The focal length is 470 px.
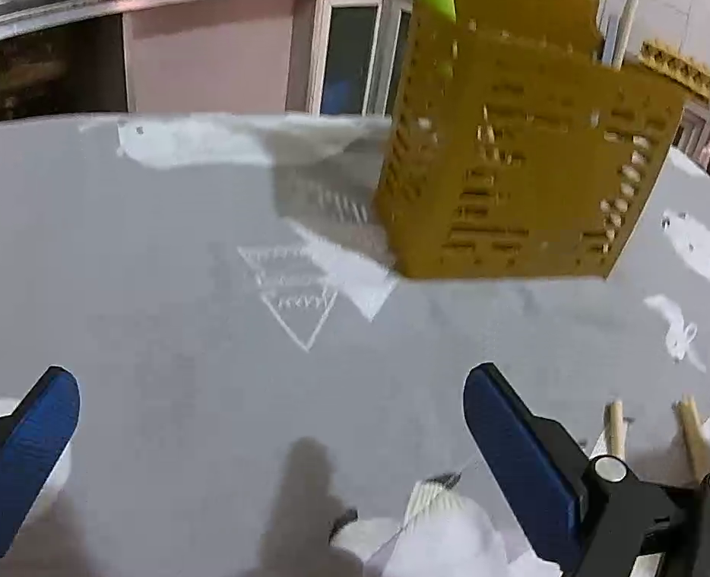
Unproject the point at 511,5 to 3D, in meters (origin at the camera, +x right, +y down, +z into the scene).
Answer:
(0.096, -0.154, 0.221)

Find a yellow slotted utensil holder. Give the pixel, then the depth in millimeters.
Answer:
[526, 166], 208 millimeters

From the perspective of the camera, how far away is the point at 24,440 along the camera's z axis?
0.237 feet

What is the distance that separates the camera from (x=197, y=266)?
0.21 meters

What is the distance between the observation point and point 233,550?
129mm

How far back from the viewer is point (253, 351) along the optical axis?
0.19 m

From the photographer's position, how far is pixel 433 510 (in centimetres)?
15.4

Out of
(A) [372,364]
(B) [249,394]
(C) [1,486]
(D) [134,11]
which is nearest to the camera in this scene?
(C) [1,486]

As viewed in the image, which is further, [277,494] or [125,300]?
[125,300]

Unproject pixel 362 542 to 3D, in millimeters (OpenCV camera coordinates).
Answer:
(6, 85, 141)

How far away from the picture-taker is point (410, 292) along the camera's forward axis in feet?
0.77

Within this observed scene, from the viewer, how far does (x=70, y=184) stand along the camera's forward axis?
238 mm

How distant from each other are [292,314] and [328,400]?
4.6cm

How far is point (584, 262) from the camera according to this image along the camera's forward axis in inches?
10.47

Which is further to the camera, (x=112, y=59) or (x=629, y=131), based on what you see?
(x=112, y=59)

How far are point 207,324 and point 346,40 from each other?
4.438ft

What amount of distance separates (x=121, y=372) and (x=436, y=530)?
132mm

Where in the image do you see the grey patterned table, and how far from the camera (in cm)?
[131,272], 20.3 cm

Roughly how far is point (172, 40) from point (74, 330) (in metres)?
0.96
